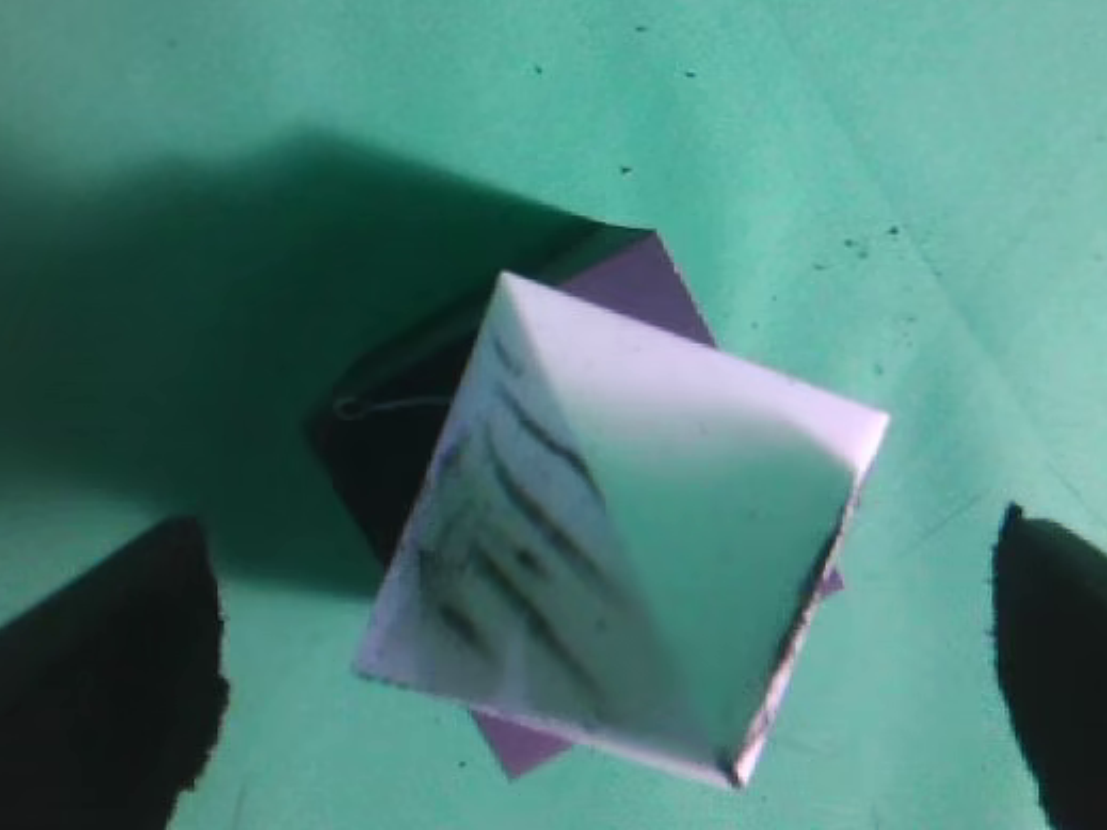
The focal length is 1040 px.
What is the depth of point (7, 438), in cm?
21.5
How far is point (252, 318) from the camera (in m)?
0.219
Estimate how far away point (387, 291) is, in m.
0.221
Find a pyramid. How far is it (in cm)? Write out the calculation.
Pixel: (628, 534)
Endpoints: (550, 735), (698, 344)
Apparent size = √((698 − 550)² + (735 − 344)²) = 418 px
True size ≈ 4.9 cm
Distance from the camera = focal length × true size / apparent size = 1040 × 4.9 / 418 = 12.2 cm
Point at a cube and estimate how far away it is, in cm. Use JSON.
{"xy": [382, 425], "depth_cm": 16.1}
